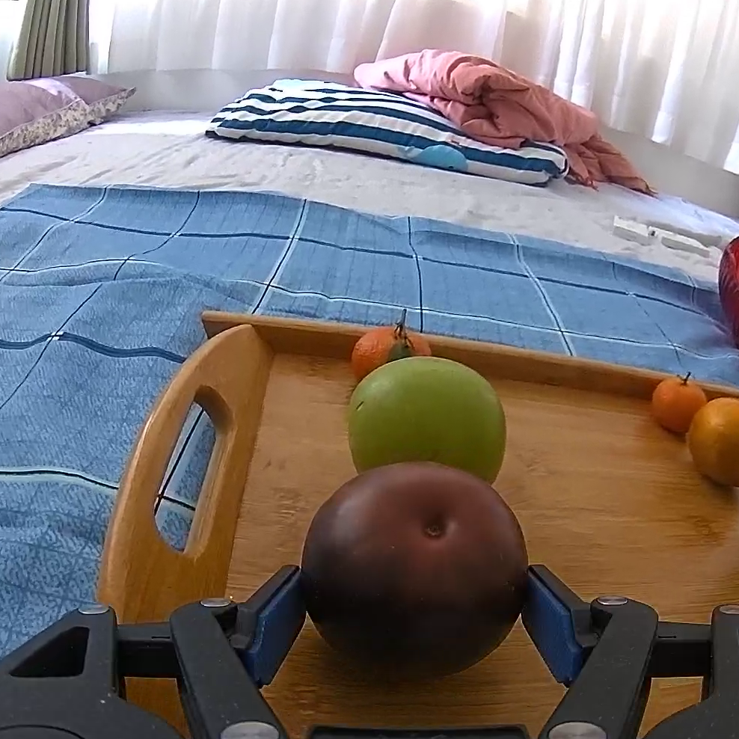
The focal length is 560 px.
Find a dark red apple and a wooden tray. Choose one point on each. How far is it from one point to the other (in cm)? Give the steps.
Dark red apple: pixel (413, 568), depth ≈ 12.6 cm
Wooden tray: pixel (584, 491), depth ≈ 25.3 cm
Difference in the image plane ≈ 7.9 cm
Depth difference = 25.3 − 12.6 = 12.7 cm
Straight-line distance = √(difference in the image plane² + depth difference²) = √(7.9² + 12.7²) = 15.0 cm
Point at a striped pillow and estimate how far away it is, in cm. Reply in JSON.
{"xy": [381, 128], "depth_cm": 91.2}
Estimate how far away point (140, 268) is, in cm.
34.0
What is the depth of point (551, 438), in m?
0.282
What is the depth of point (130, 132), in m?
0.970
